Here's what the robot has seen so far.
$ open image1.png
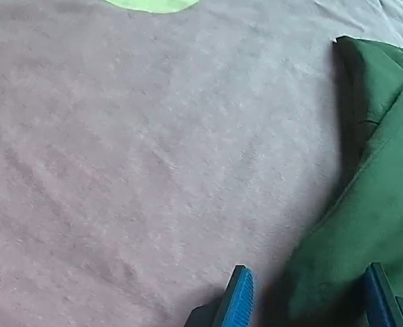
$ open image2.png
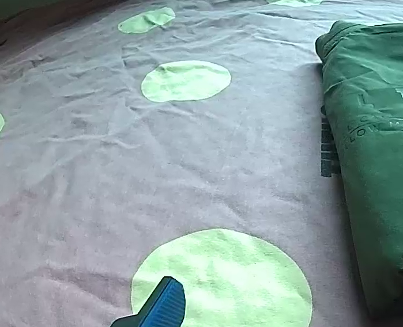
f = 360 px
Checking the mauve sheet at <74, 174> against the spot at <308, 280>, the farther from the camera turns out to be the mauve sheet at <74, 174>.
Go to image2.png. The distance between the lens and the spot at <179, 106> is 36.7 centimeters.
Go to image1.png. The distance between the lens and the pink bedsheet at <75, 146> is 13.9 centimeters.
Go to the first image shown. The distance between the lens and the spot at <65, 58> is 16.1 centimeters.
